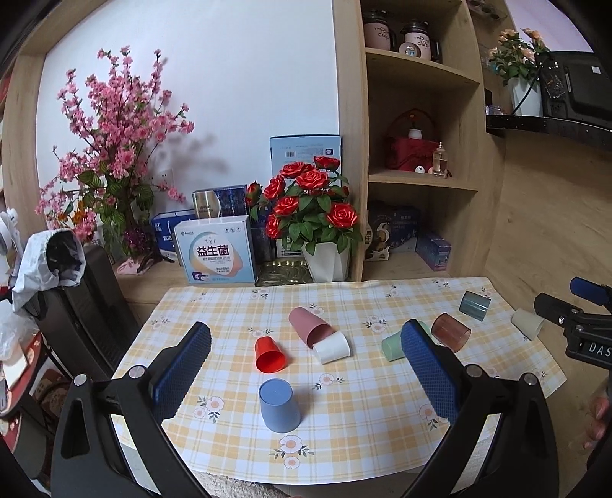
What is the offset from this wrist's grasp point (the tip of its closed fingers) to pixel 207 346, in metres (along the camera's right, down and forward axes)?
(-0.049, 0.012, -0.025)

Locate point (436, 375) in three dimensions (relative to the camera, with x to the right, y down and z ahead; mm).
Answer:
(52, 48, 73)

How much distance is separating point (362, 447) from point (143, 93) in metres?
1.474

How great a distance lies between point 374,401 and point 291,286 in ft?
1.520

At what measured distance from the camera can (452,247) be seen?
2.644ft

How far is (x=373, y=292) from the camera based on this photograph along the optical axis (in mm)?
721

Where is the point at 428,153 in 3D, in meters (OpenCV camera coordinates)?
(0.468, -0.380, 0.737)

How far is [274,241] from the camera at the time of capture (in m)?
0.978

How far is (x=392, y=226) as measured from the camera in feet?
2.931

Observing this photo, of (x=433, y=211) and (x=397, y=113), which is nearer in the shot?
(x=397, y=113)

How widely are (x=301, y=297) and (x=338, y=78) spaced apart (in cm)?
84.5

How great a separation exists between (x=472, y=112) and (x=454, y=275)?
0.620 meters

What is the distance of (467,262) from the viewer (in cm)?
73.3

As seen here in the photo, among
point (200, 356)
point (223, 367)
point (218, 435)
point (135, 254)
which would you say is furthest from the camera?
point (135, 254)

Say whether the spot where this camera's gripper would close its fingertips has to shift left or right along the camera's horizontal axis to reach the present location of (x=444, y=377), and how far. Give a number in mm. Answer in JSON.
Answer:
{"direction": "right", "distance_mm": 52}

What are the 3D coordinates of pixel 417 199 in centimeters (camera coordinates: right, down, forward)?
(52.1, -25.6, 98.1)

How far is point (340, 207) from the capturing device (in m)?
0.604

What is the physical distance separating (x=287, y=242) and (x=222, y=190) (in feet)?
1.110

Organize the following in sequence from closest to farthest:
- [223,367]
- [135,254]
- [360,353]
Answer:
[223,367] < [360,353] < [135,254]

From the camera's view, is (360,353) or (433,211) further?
(433,211)

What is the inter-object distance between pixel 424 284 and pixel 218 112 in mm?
1069

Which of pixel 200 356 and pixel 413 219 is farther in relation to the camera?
pixel 413 219

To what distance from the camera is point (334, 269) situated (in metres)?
0.749

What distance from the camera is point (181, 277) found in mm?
895

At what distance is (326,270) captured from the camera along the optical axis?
29.46 inches

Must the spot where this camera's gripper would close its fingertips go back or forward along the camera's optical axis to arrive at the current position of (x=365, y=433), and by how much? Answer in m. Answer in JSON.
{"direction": "forward", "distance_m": 0.193}

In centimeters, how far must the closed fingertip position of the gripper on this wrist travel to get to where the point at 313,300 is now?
58.3
